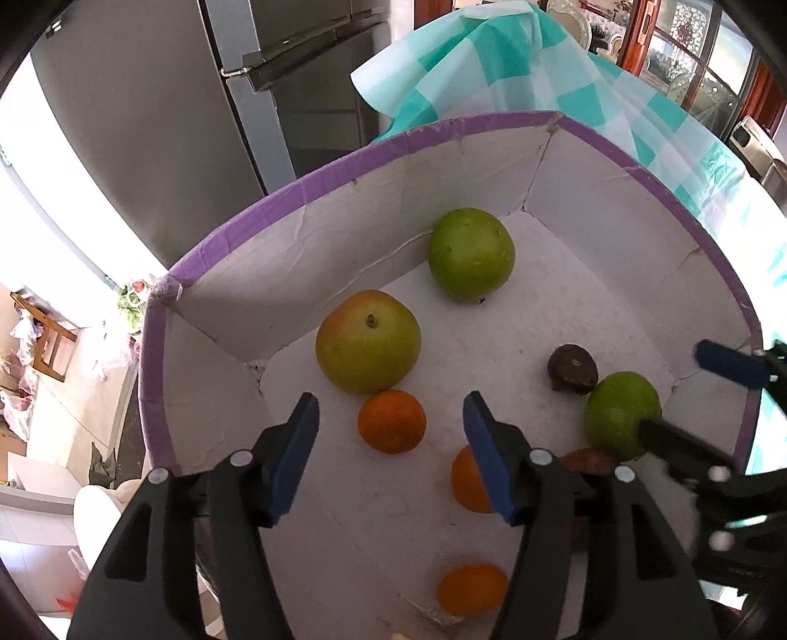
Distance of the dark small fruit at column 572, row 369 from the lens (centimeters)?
The dark small fruit at column 572, row 369 has a depth from the camera of 17.6cm.

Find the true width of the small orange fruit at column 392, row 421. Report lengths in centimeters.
In reality, the small orange fruit at column 392, row 421 is 3.8cm wide.

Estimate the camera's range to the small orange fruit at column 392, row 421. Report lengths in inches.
In camera coordinates, the small orange fruit at column 392, row 421 has a depth of 6.3in.

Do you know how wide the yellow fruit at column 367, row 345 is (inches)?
The real-world width of the yellow fruit at column 367, row 345 is close to 2.3in.

